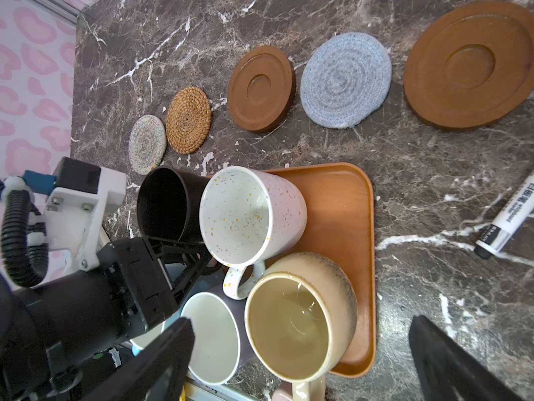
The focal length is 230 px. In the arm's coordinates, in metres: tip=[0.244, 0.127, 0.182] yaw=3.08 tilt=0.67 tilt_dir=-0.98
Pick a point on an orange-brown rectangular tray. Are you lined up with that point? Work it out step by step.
Orange-brown rectangular tray: pixel (345, 226)
Going straight down, the gripper lands at: (366, 259)
Gap right in the picture ≈ -0.024 m
Gap up in the picture ≈ 0.034 m
Picture right, in the arm's axes = (cos(yaw), sin(yaw)) = (cos(3.08), sin(3.08)) = (-0.998, 0.062)
Picture up, in the arm's axes = (-sin(yaw), cos(yaw)) = (-0.062, -0.998)
Move = gap right × picture right + gap up × picture up = -0.024 × (-0.998, 0.062) + 0.034 × (-0.062, -0.998) = (0.022, -0.035) m
New position = tip + move = (0.244, 0.127) + (0.022, -0.035) = (0.266, 0.092) m
Distance to move = √(0.022² + (-0.035)²) = 0.041 m
Lined up (within 0.02 m)? 0.041 ≥ 0.02, so no
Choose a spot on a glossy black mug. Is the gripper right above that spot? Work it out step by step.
Glossy black mug: pixel (165, 204)
Going straight down, the gripper lands at: (366, 259)
Gap right in the picture ≈ -0.241 m
Gap up in the picture ≈ 0.056 m
Picture right, in the arm's axes = (cos(yaw), sin(yaw)) = (cos(3.08), sin(3.08)) = (-0.998, 0.062)
Picture up, in the arm's axes = (-sin(yaw), cos(yaw)) = (-0.062, -0.998)
Move = gap right × picture right + gap up × picture up = -0.241 × (-0.998, 0.062) + 0.056 × (-0.062, -0.998) = (0.237, -0.071) m
New position = tip + move = (0.244, 0.127) + (0.237, -0.071) = (0.481, 0.056) m
Distance to move = √(0.237² + (-0.071)²) = 0.247 m
Lined up (within 0.02 m)? 0.247 ≥ 0.02, so no
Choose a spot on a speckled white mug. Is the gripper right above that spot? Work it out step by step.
Speckled white mug: pixel (236, 216)
Going straight down, the gripper lands at: (366, 259)
Gap right in the picture ≈ -0.148 m
Gap up in the picture ≈ 0.043 m
Picture right, in the arm's axes = (cos(yaw), sin(yaw)) = (cos(3.08), sin(3.08)) = (-0.998, 0.062)
Picture up, in the arm's axes = (-sin(yaw), cos(yaw)) = (-0.062, -0.998)
Move = gap right × picture right + gap up × picture up = -0.148 × (-0.998, 0.062) + 0.043 × (-0.062, -0.998) = (0.145, -0.052) m
New position = tip + move = (0.244, 0.127) + (0.145, -0.052) = (0.389, 0.075) m
Distance to move = √(0.145² + (-0.052)²) = 0.154 m
Lined up (within 0.02 m)? 0.154 ≥ 0.02, so no
